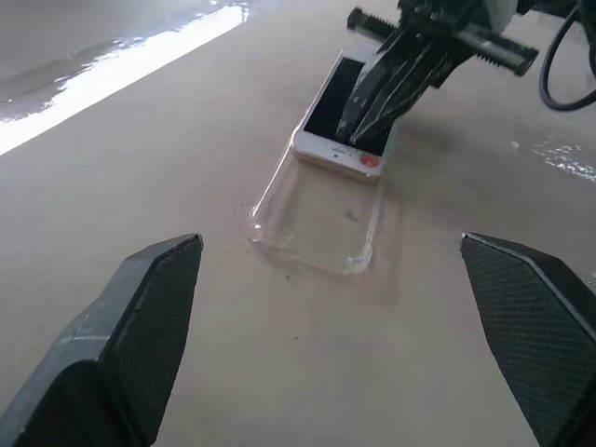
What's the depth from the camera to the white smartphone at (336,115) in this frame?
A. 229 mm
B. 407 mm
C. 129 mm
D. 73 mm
A. 229 mm
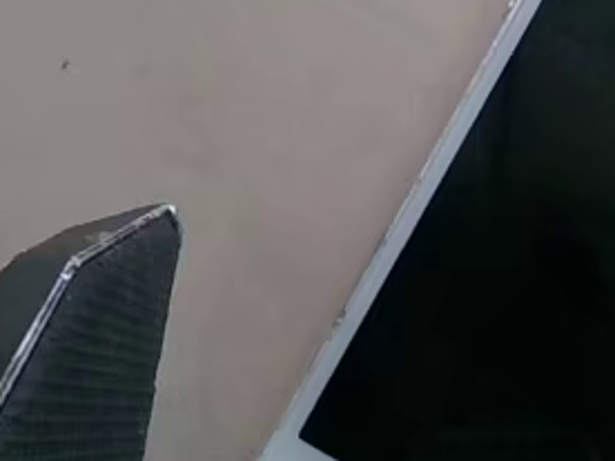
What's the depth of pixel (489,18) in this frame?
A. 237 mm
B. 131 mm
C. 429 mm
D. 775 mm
B. 131 mm
